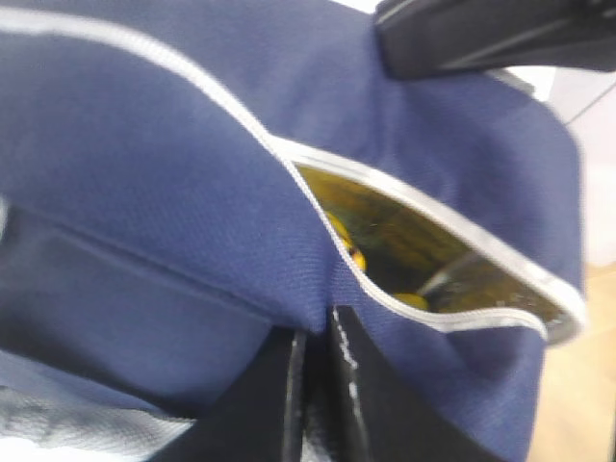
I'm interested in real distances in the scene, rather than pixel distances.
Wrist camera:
- How far is it from point (249, 377) over to point (428, 448)? A rough figure will do.
- 3 centimetres
- Find the depth of point (271, 337). A rough figure will do.
- 10 centimetres
- Find the distance between point (249, 377) and the camera. A rough figure will do.
- 8 centimetres
- Distance between point (271, 337) and point (374, 421) please
A rough figure will do.
- 3 centimetres
- If I drew a straight line from point (338, 315) to point (258, 373), how long would it be? A rough figure will do.
- 3 centimetres
- Give the depth of point (428, 448) relative to the camera. A rough figure will do.
- 6 centimetres
- Which sits in front relative to the camera, point (303, 310) or point (374, 421)?
- point (374, 421)
- For point (338, 315) and point (258, 373), whose distance to the camera is larger?
- point (338, 315)
